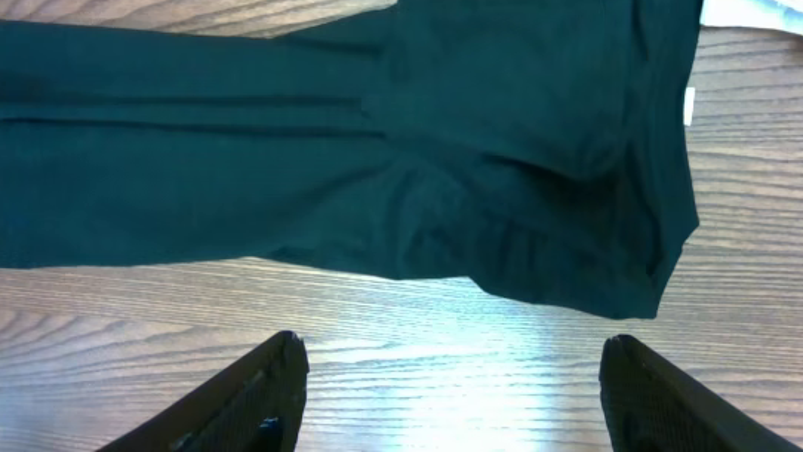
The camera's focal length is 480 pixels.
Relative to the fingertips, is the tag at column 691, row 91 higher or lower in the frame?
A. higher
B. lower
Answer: A
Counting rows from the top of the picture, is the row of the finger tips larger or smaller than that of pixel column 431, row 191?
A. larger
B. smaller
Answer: A
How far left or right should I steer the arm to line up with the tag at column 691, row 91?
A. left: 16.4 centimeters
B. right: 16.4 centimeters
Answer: B
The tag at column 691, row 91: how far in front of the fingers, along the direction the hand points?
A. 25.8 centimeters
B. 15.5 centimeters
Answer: A
